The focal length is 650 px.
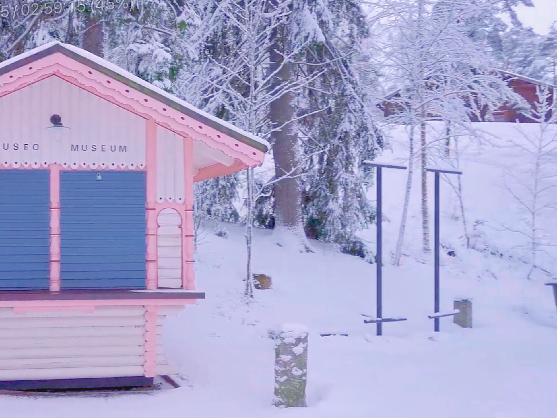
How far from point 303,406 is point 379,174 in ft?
15.7

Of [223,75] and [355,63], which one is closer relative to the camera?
[223,75]

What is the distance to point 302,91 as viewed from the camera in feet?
52.6

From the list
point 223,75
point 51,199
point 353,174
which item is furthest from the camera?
point 353,174

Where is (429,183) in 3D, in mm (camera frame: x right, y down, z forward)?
(6222, -1073, 27156)

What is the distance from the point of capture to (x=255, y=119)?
42.3 ft

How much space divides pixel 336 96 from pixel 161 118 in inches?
368

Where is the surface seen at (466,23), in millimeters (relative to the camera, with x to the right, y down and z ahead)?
(5383, -5291, 18824)

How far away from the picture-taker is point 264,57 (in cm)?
1343

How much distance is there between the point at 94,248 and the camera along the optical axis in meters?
7.35

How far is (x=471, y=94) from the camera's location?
19975 mm

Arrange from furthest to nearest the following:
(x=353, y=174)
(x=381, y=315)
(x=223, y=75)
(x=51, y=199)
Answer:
(x=353, y=174) > (x=223, y=75) > (x=381, y=315) > (x=51, y=199)

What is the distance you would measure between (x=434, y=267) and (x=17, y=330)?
7595 millimetres

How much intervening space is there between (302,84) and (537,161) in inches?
342

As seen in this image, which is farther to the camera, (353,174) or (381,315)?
(353,174)

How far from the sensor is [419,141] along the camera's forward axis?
64.3ft

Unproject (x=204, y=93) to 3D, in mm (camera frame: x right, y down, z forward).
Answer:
(-1677, -2632, 14827)

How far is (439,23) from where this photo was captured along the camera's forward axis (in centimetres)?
1716

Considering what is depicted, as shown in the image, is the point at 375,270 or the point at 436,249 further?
the point at 375,270

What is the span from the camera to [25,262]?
23.6 ft

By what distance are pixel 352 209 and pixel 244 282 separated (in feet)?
15.4

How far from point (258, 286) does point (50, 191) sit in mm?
6897

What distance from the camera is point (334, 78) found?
16174 millimetres
